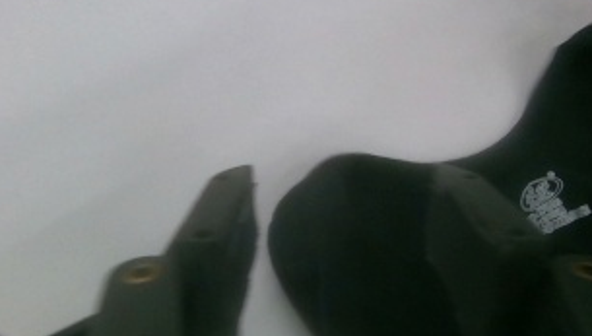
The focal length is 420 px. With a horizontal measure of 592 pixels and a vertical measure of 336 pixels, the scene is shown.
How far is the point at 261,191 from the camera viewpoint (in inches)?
6.72

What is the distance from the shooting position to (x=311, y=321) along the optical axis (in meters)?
0.143

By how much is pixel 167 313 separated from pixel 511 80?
0.217 m

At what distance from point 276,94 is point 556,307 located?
0.151m

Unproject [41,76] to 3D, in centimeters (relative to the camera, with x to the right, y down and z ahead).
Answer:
(-11.1, -4.0, 18.3)

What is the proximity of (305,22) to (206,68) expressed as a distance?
6.0 cm

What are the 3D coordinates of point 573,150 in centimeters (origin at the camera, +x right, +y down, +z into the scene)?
(12.8, -0.8, 19.1)

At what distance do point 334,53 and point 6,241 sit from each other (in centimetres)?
16.1

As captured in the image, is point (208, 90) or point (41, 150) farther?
point (208, 90)

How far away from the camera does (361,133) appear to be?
191mm

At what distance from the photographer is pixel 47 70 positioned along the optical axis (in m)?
0.185

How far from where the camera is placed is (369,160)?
172 millimetres

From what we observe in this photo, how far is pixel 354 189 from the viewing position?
0.543 ft

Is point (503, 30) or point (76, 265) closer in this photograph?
point (76, 265)

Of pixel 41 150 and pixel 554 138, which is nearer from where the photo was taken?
pixel 41 150

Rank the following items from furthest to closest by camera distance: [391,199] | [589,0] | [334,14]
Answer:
[589,0]
[334,14]
[391,199]

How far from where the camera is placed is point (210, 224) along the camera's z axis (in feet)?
0.252

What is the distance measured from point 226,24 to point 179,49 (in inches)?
1.11

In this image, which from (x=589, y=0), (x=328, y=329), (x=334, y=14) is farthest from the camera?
(x=589, y=0)

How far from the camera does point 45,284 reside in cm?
14.4

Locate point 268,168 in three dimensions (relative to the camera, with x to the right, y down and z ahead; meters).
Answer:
(-0.011, 0.000, 0.176)

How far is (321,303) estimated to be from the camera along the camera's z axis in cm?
14.1

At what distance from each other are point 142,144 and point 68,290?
62 mm
